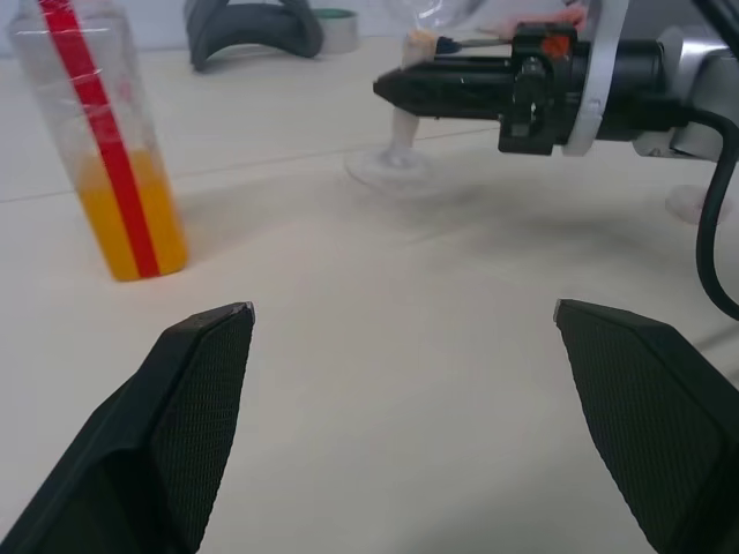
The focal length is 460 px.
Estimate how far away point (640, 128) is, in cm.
22.2
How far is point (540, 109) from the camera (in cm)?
21.9
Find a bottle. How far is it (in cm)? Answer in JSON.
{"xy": [73, 45], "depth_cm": 18.0}
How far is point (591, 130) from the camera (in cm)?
21.9
